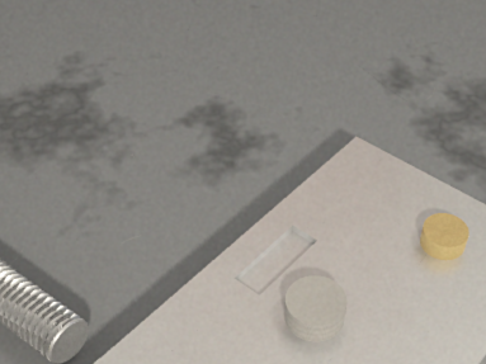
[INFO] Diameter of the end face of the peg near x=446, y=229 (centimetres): 1.8
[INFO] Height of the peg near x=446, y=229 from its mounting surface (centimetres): 0.8
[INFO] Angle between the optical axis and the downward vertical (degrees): 45
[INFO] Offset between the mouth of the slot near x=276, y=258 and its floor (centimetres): 0.3
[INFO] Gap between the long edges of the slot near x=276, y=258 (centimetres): 1.3
